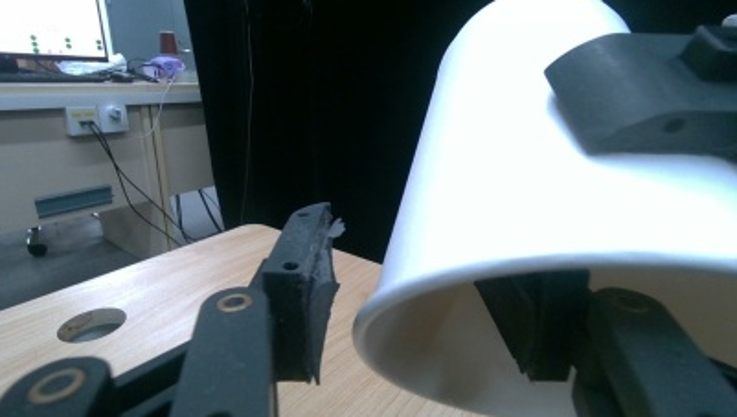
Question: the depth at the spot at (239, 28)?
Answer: 118.5 cm.

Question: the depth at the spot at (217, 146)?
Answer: 130.9 cm.

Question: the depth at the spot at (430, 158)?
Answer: 7.2 cm.

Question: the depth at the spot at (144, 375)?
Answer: 7.6 cm.

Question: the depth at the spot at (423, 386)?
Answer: 8.9 cm.

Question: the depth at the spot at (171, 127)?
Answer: 140.6 cm.

